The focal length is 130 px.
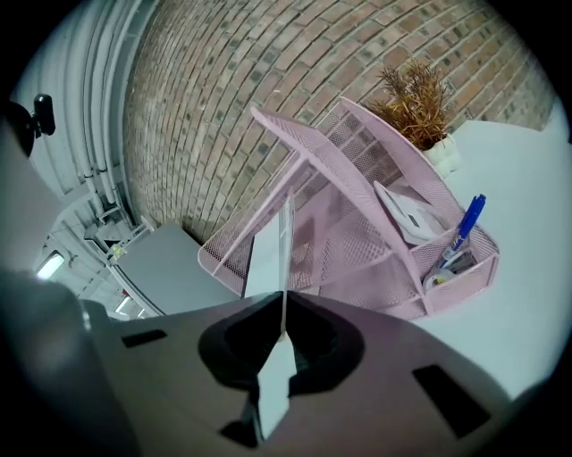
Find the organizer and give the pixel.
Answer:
(357, 236)

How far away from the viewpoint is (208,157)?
1.728ft

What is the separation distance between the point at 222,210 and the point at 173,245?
445 mm

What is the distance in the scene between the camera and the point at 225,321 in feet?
0.186

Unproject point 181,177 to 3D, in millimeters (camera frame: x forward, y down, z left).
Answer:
(643, -281, 595)

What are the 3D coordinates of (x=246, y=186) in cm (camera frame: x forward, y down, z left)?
(55.7, -17.2, 16.7)

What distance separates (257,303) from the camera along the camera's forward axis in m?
0.085

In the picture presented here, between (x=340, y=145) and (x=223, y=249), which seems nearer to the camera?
(x=223, y=249)

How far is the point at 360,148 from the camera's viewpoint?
0.348 metres

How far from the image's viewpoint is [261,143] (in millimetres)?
437

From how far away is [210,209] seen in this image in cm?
70.9

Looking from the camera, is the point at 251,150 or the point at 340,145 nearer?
the point at 340,145

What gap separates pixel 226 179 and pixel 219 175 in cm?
4.4

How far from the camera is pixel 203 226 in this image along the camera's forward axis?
82.7 cm

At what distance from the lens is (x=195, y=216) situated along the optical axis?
0.797 metres

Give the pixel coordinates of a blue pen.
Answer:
(464,227)

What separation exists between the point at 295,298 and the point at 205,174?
27.77 inches

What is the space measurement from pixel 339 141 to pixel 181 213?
3.430ft

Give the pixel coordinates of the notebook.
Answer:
[267,254]

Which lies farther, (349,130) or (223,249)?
(349,130)
